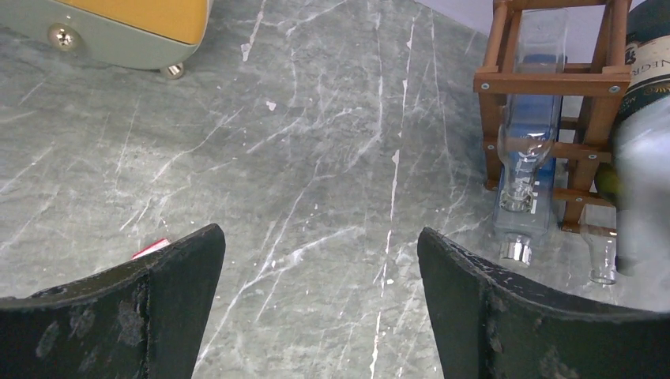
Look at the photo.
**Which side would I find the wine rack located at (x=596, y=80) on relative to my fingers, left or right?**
right

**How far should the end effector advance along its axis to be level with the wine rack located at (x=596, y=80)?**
approximately 17.8 centimetres

